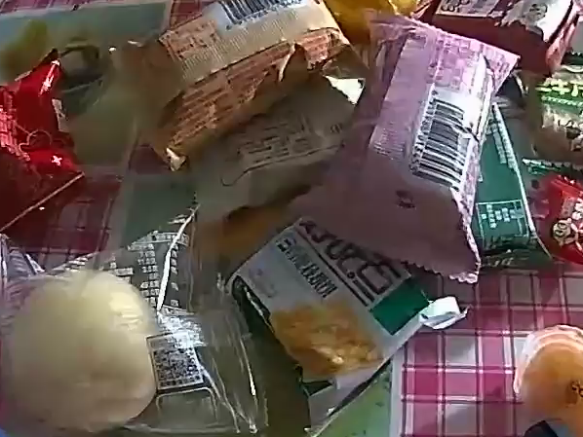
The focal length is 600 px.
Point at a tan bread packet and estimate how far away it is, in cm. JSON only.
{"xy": [217, 68], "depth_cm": 22.2}
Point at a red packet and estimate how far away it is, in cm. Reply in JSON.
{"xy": [12, 152], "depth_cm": 23.0}
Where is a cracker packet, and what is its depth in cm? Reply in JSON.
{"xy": [331, 302], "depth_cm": 19.8}
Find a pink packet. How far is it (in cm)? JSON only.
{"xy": [397, 192], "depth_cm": 18.6}
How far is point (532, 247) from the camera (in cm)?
20.4
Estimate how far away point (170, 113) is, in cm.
22.8
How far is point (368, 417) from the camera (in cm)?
20.4
